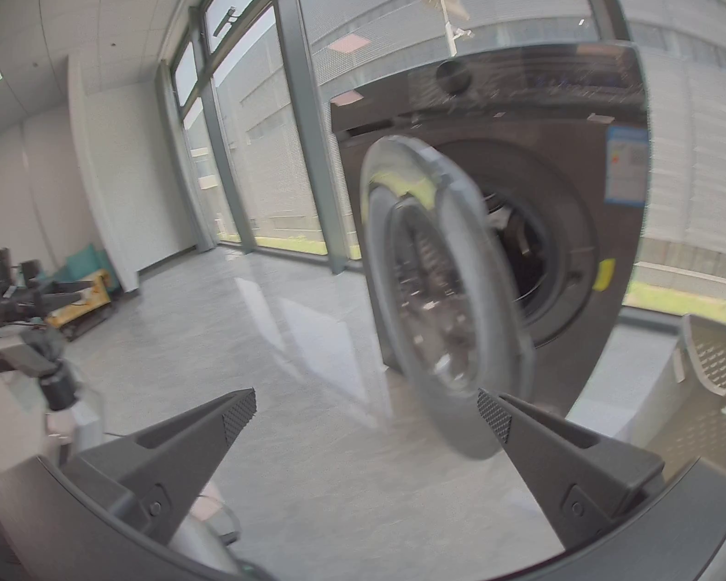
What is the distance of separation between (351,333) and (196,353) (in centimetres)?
81.6

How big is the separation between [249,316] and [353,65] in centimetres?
147.6

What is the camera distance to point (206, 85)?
1.591 meters

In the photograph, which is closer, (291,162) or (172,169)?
(291,162)

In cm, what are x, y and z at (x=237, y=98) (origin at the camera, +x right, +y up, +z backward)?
(-109.0, 163.7, -152.6)

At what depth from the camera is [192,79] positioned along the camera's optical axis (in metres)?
1.735

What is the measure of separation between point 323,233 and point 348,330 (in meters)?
0.690

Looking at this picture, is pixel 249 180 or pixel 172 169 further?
pixel 172 169

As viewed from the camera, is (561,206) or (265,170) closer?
(561,206)

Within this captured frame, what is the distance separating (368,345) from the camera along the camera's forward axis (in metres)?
0.947

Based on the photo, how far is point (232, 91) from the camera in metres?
1.516

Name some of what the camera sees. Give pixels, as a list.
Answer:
- open door [444, 314]
- basket [721, 396]

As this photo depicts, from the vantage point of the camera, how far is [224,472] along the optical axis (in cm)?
55.0

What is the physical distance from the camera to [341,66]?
0.933 meters

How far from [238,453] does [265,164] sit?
6.321ft

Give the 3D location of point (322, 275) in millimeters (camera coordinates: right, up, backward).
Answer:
(-278, 97, -1607)

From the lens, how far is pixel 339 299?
4.266ft

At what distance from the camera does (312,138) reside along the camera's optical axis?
117.5cm
